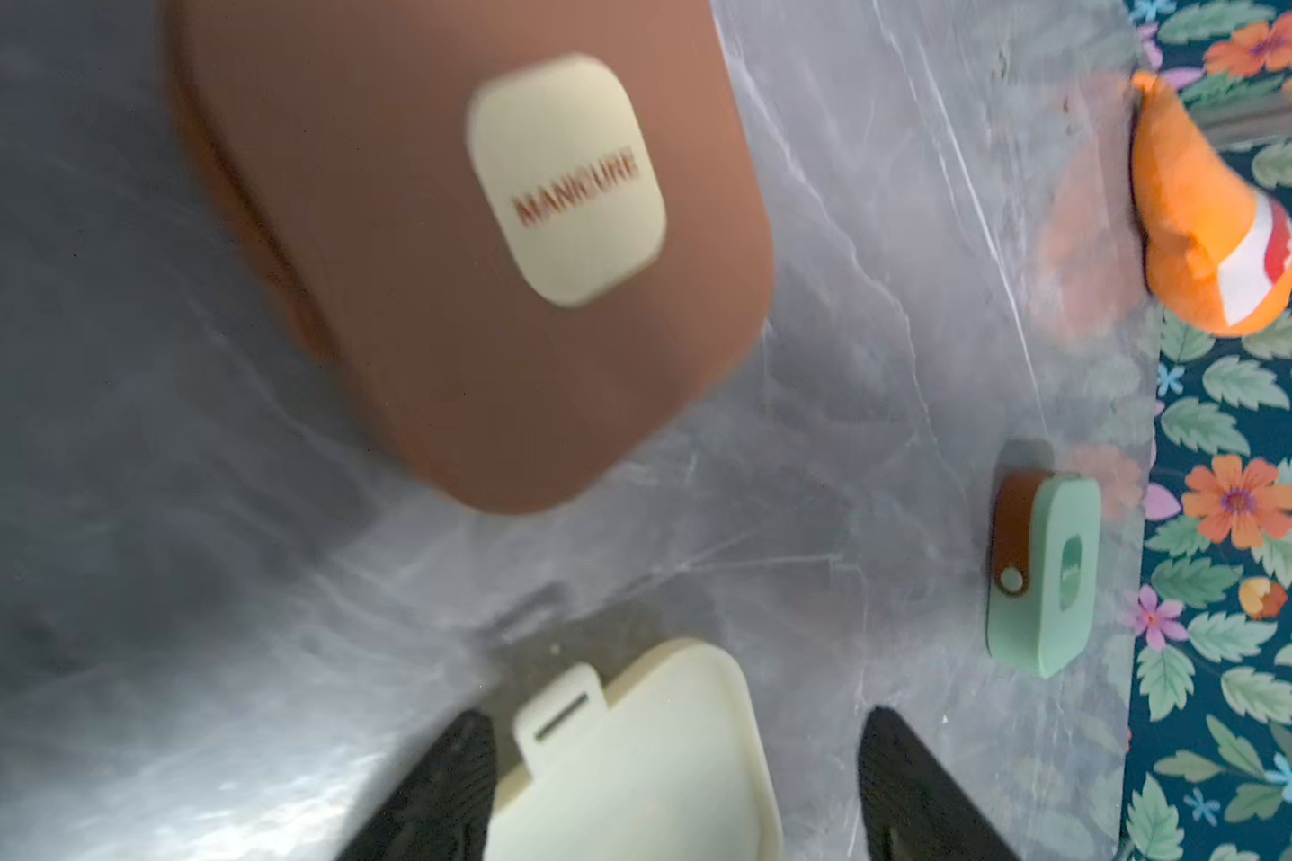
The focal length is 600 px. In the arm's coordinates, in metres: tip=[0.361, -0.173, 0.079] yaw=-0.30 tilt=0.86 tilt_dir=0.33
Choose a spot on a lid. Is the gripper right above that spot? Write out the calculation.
Lid: at (637, 830)
Spot straight below the gripper: (500, 624)
Offset right in the image ≈ 0.037 m
Offset up in the image ≈ -0.062 m
Image right, in the arm's axes = (cos(yaw), sin(yaw)) = (cos(-0.30), sin(-0.30)) = (0.955, -0.296)
Image up, in the arm's axes = (-sin(yaw), cos(yaw)) = (0.296, 0.955)
Move = offset right × image right + offset up × image up = 0.037 × (0.955, -0.296) + (-0.062) × (0.296, 0.955) = (0.017, -0.070) m
New position = tip + move = (0.361, -0.173) + (0.017, -0.070) = (0.378, -0.243) m
Length of the move = √(0.017² + (-0.070)²) = 0.072 m
Lined up (within 0.02 m)? 0.072 ≥ 0.02, so no
